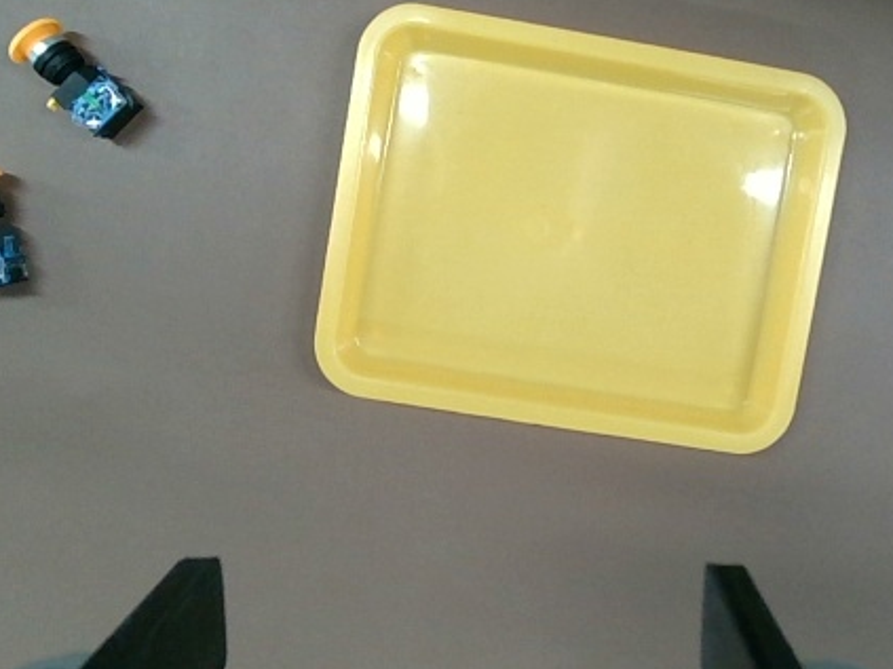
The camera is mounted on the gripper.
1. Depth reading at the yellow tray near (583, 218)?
Maybe 57.8 centimeters.
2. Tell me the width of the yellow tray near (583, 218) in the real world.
Roughly 33.4 centimeters.
